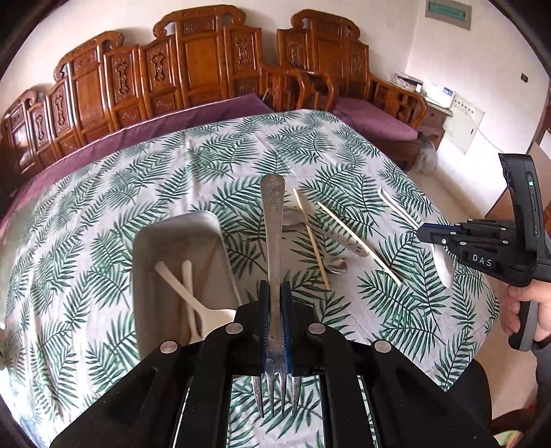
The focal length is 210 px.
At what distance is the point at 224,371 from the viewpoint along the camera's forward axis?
0.057 metres

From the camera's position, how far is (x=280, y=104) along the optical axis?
86.5 cm

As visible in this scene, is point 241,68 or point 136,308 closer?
point 136,308

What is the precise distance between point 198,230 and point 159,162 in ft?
0.897

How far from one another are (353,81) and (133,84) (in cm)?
141.5

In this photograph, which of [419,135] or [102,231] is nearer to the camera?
[102,231]

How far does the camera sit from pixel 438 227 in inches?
7.22

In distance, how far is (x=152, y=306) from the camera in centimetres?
23.2

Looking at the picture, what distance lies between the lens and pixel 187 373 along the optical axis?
0.208 feet

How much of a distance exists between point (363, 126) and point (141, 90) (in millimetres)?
1188

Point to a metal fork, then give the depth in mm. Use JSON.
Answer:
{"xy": [272, 224], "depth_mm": 149}

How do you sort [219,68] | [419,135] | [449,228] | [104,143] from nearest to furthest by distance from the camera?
[449,228], [104,143], [219,68], [419,135]

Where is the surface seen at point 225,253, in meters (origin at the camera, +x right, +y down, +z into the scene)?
(-0.069, 0.026, 0.289)

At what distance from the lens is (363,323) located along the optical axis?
0.791ft

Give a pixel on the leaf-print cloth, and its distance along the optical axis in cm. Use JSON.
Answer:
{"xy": [193, 172], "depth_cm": 40.3}

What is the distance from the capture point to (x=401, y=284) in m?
0.275

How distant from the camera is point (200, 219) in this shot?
27.4cm

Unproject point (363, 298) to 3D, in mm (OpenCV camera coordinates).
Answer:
(121, 87, 262)

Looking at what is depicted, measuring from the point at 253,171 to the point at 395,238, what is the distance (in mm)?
299

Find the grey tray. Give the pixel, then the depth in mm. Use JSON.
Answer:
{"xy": [148, 248], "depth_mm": 260}
